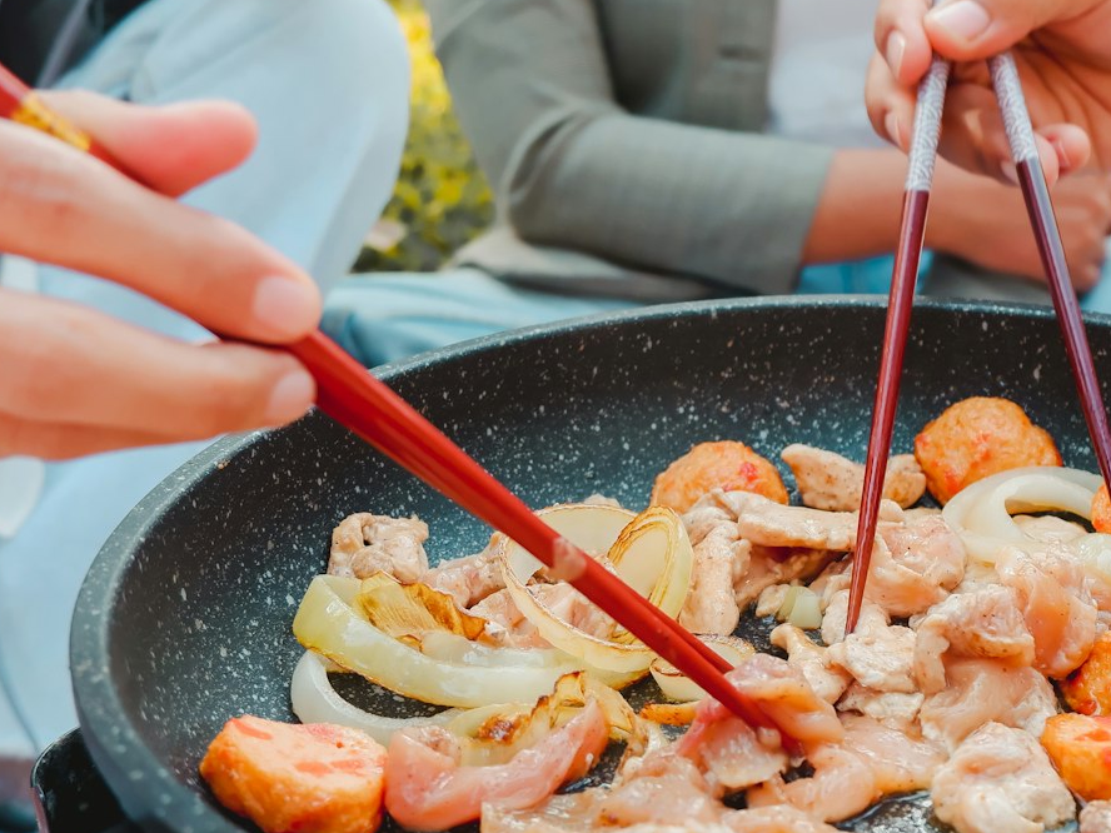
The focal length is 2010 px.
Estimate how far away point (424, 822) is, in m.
0.36
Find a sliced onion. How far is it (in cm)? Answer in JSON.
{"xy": [417, 664], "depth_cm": 40.2}
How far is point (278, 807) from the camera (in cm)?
35.5
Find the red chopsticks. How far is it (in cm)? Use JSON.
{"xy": [342, 388], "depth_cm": 31.7}
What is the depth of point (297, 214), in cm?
63.8
